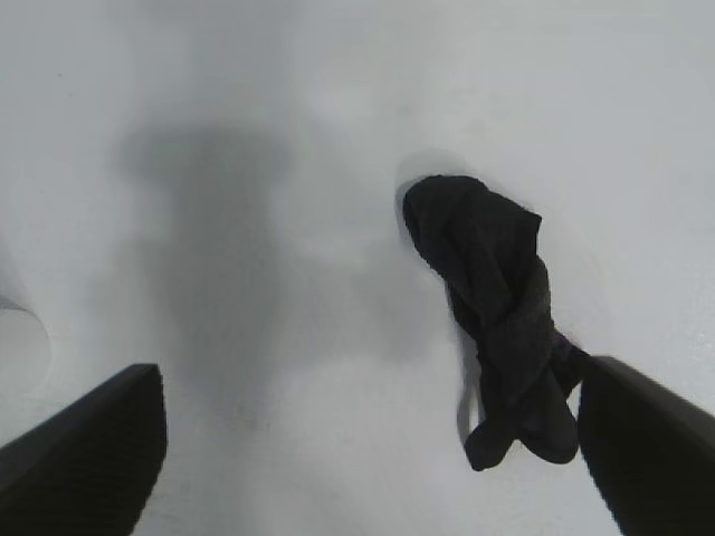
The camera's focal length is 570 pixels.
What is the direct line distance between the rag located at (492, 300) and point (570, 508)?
0.107 m

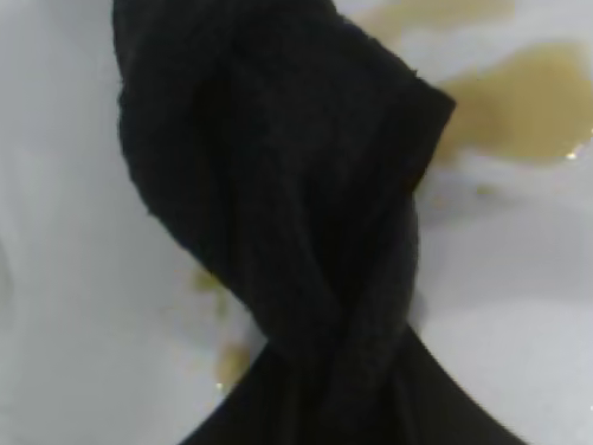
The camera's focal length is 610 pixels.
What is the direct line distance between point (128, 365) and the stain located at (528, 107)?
0.126 m

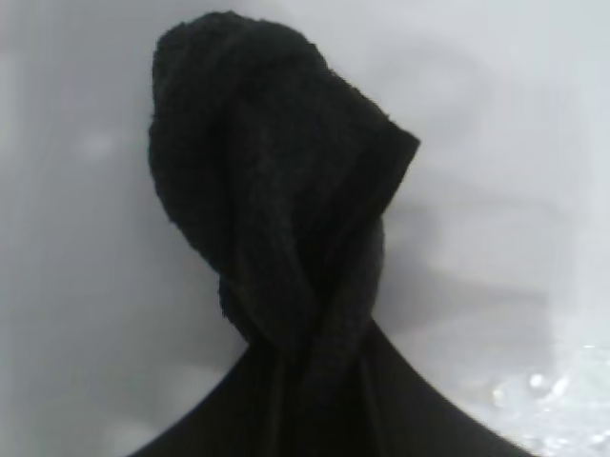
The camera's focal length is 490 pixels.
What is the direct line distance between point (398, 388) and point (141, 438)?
0.087 m

